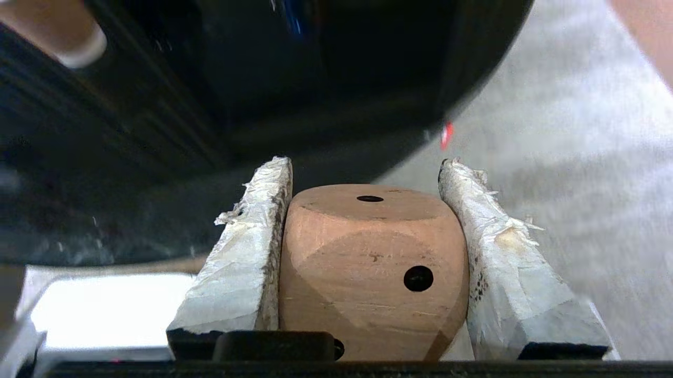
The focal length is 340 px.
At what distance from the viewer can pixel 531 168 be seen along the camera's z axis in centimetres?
73.2

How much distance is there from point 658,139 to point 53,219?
1066 mm

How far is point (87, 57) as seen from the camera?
37.9 cm

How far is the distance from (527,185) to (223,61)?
653mm

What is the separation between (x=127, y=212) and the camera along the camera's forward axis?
31.1 centimetres

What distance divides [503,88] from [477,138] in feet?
0.520

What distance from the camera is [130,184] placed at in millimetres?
323

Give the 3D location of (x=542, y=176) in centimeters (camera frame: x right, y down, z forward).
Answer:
(44.7, -3.2, 72.4)

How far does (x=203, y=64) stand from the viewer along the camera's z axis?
37.0 cm

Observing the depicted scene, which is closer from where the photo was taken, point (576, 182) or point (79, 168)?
point (79, 168)

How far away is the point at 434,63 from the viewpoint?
33.8 cm

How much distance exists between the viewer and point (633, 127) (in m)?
0.743

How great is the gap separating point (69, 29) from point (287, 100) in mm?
239

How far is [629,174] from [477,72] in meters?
0.622

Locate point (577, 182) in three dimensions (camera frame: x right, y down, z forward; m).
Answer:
(0.514, -0.018, 0.712)

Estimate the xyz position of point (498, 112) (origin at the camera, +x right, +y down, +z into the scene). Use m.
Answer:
(0.380, -0.185, 0.789)

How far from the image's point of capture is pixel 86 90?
1.232ft

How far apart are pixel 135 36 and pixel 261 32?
15.5 centimetres

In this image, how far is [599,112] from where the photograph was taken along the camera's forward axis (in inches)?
30.11

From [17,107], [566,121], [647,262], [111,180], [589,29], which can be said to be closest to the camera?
[111,180]

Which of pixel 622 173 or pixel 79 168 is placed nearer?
pixel 79 168

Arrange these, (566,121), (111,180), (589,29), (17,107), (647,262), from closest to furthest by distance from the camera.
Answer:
(111,180)
(17,107)
(647,262)
(566,121)
(589,29)
